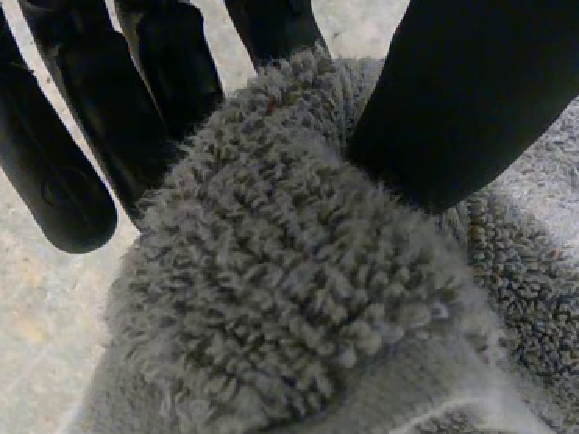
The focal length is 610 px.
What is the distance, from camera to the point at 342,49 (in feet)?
2.329

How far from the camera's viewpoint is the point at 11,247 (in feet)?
1.853

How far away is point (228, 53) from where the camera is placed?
65.5 centimetres

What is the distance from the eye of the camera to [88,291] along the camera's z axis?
59.5 centimetres

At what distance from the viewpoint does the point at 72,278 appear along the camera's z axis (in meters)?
0.589

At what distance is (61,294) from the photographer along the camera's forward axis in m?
0.586

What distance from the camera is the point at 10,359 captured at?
573 mm
